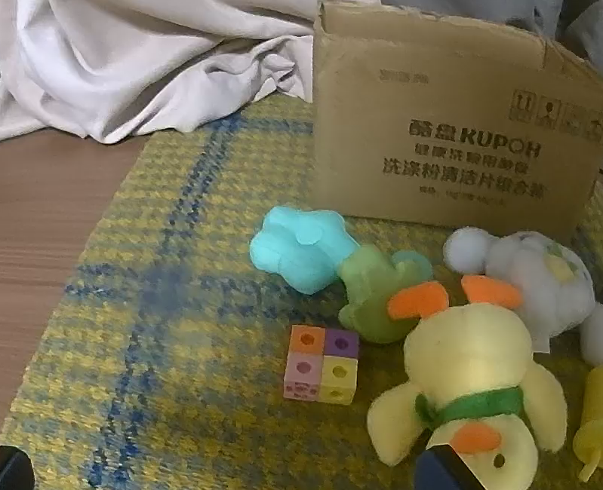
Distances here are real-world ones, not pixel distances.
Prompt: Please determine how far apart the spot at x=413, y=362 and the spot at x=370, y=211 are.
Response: 164 mm

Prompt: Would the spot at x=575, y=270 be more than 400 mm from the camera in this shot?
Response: no

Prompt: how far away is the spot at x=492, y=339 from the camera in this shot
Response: 215 mm

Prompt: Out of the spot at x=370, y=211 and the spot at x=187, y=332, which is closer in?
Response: the spot at x=187, y=332

